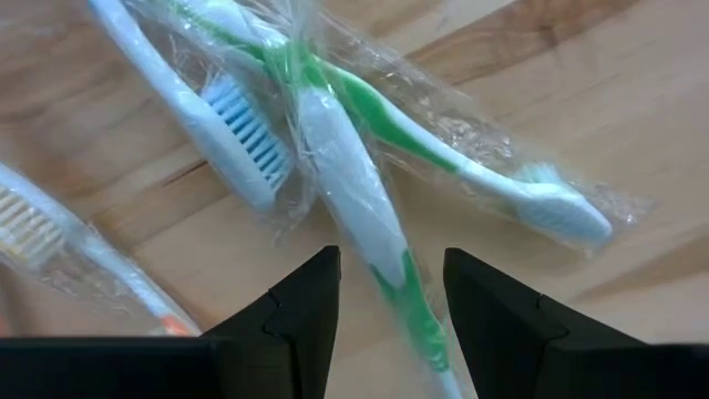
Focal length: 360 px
What is the Euclidean distance from the gripper fingertips to the wrapped green toothbrush at pixel <366, 223>? Give it in inches. A rough figure will do.
The wrapped green toothbrush at pixel <366, 223> is located 1 in from the end effector's fingertips.

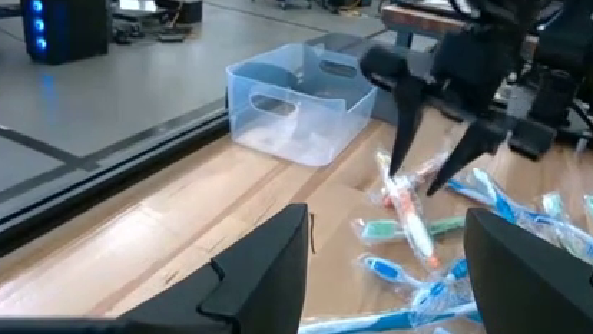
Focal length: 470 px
What is the Euclidean distance from the gripper fingertips to the orange-accented toothbrush at pixel <406, 215>? Give it in inches. A rough figure will do.
The orange-accented toothbrush at pixel <406, 215> is located 13 in from the end effector's fingertips.

